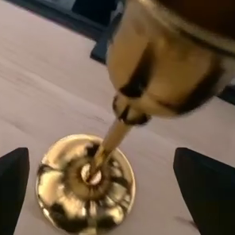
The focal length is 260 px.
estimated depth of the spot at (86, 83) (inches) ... 8.3
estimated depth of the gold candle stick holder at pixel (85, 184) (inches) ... 6.6
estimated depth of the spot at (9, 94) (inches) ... 7.5
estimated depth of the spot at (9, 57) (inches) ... 8.0
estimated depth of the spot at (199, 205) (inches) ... 3.7
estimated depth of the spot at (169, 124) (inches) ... 8.3
